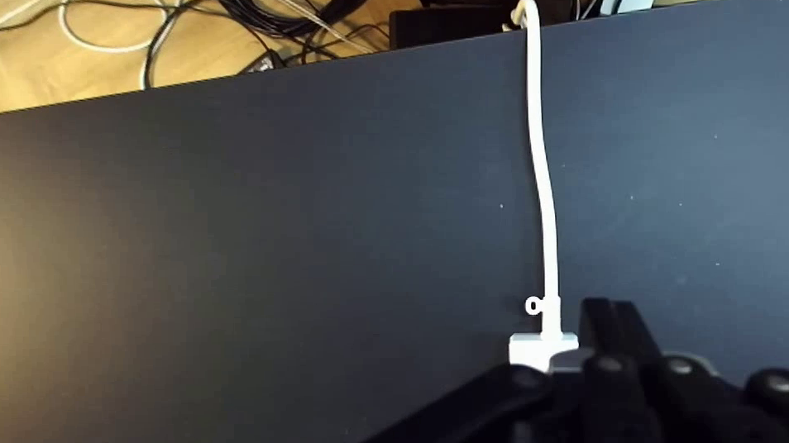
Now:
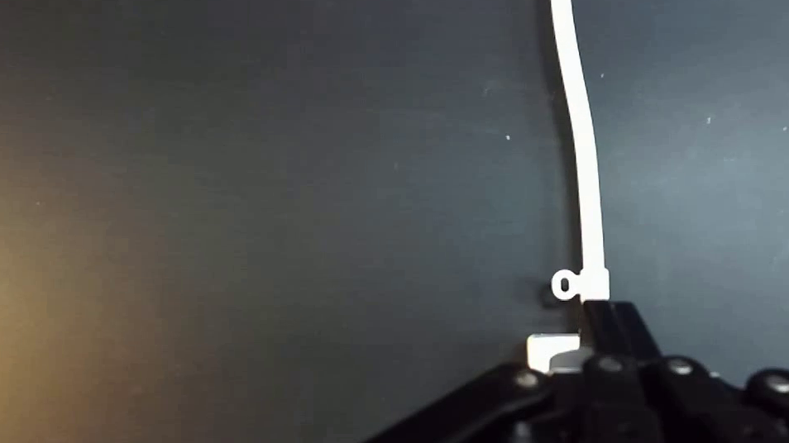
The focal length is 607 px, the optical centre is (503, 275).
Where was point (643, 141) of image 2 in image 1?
[588, 207]
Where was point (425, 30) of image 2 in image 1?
[448, 129]
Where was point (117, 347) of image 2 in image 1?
[257, 330]
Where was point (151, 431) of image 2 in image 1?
[281, 381]
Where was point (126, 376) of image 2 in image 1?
[264, 348]
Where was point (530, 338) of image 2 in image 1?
[512, 337]
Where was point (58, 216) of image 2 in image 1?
[215, 247]
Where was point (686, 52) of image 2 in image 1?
[618, 148]
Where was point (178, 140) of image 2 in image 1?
[289, 200]
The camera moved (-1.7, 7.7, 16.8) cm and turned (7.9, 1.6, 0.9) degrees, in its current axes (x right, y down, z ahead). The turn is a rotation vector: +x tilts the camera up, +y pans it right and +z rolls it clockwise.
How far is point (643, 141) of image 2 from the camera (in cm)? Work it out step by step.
In image 1: (588, 207)
Lens distortion: small
With the camera's turn undone = (588, 207) rotated by (-7.9, -1.6, -0.9) degrees = (570, 290)
Shift in y = 290 - 141 = 149 px
Pixels from centre = 290 - 275 = 15 px
Depth = (focal length * move down - pixels from centre * move ahead) / shift = (607 * 7.7 - 15 * 16.8) / 149 = (4673.9 - 252) / 149 = 4421.9 / 149 = 29.7 cm
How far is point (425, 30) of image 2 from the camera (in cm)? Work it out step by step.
In image 1: (448, 129)
Lens distortion: small
With the camera's turn undone = (448, 129) rotated by (-7.9, -1.6, -0.9) degrees = (431, 216)
Shift in y = 216 - 30 = 186 px
Pixels from centre = 216 - 275 = -59 px
Depth = (focal length * move down - pixels from centre * move ahead) / shift = (607 * 7.7 - (-59) * 16.8) / 186 = (4673.9 - (-991.2)) / 186 = 5665.1 / 186 = 30.5 cm
